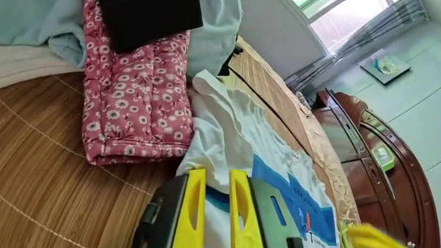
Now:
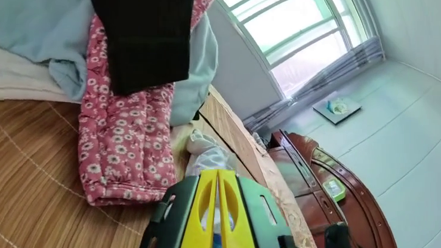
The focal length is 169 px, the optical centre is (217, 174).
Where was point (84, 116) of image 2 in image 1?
[87, 80]
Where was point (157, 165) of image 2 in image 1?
[168, 119]
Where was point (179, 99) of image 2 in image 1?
[200, 51]
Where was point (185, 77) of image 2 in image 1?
[198, 25]
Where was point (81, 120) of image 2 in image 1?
[85, 84]
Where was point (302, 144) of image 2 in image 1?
[350, 105]
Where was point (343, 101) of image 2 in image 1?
[391, 60]
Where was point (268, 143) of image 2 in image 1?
[313, 103]
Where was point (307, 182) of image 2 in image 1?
[355, 147]
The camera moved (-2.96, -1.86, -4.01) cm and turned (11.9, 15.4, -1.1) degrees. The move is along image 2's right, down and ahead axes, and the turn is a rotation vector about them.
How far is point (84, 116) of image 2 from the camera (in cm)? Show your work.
In image 1: (87, 80)
Lens distortion: too large to triangulate
Depth by eye ≈ 17.0 cm
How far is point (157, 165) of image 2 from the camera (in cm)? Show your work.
In image 1: (168, 119)
Lens distortion: small
Without the rotation = (168, 119) rotated by (-11.9, -15.4, 1.1) degrees = (118, 150)
Shift in x = 118 - 157 = -39 px
Pixels from centre = 118 - 217 = -99 px
Depth = (focal length × move right - pixels from centre × move ahead) / shift = (169 × (-2.96) - (-99) × (-4.01)) / (-39) = (-500.24 - 396.99) / (-39) = -897.23 / (-39) = 23.0 cm
